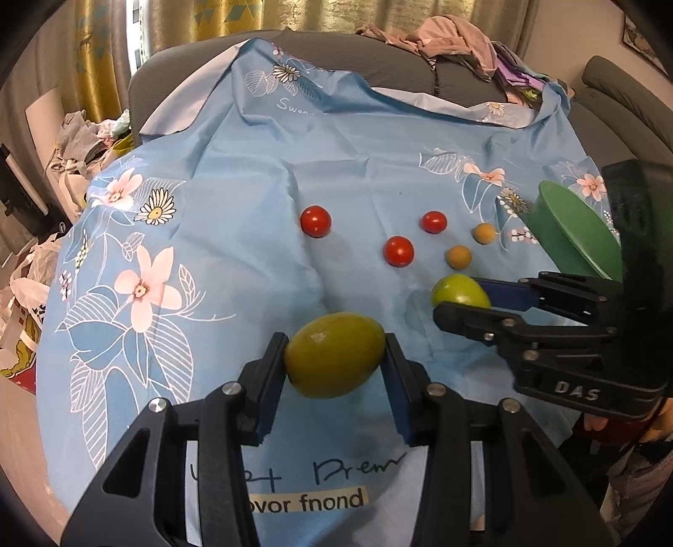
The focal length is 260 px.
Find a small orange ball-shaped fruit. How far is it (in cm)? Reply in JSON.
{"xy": [459, 257], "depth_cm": 23.8}
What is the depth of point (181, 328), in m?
0.178
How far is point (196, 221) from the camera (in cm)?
24.6
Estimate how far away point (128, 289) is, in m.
0.187
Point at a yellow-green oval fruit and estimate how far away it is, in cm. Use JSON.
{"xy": [335, 352], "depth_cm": 9.5}
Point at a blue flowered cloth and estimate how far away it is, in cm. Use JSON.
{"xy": [188, 257], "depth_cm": 21.1}
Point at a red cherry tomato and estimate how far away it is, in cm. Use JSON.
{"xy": [398, 249], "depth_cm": 23.1}
